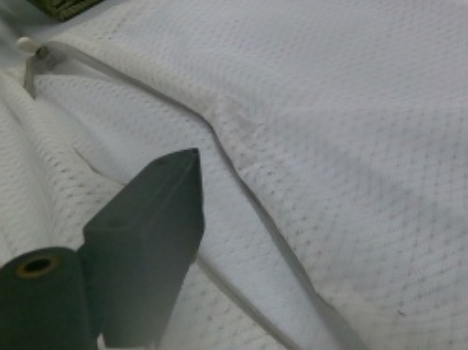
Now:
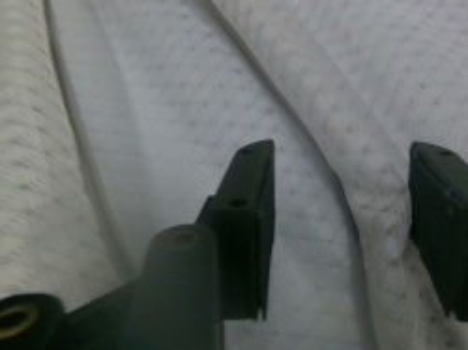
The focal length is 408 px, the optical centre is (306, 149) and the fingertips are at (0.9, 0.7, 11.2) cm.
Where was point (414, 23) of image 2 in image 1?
[228, 54]
